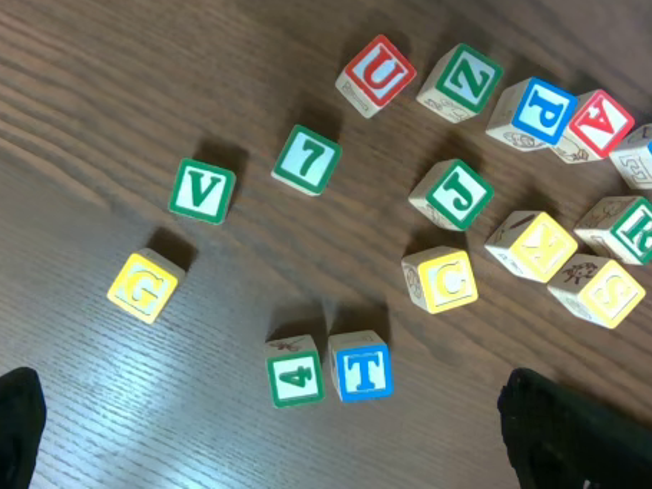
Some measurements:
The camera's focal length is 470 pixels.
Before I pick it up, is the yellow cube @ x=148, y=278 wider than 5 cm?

No

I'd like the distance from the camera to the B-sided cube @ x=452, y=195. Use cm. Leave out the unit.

26.0

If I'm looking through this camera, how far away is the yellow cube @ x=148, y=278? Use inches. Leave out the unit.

10.1

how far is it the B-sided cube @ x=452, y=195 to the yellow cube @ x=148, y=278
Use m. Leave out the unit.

0.175

